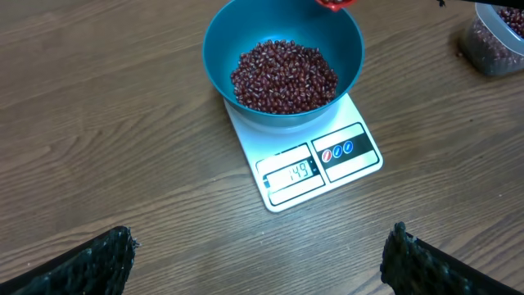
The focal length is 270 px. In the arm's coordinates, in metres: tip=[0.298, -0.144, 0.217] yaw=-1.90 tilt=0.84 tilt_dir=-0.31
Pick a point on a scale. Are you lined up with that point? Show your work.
Scale: at (315, 167)
Spot straight below the gripper: (265, 251)
Offset right in the image ≈ 0.059 m
Offset up in the image ≈ 0.094 m
Image right, in the arm's axes = (cos(yaw), sin(yaw)) = (cos(-1.90), sin(-1.90)) = (-0.323, -0.946)
Image up, in the arm's axes = (-sin(yaw), cos(yaw)) = (0.946, -0.323)
Move = offset right · image right + offset up · image up = 0.059 · (-0.323, -0.946) + 0.094 · (0.946, -0.323) = (0.070, -0.086) m
Target = tip + move = (0.298, -0.144) + (0.070, -0.086) = (0.368, -0.230) m
Length of the move = √(0.070² + (-0.086)²) = 0.111 m
Lined up (within 0.02 m)? 0.111 ≥ 0.02, so no
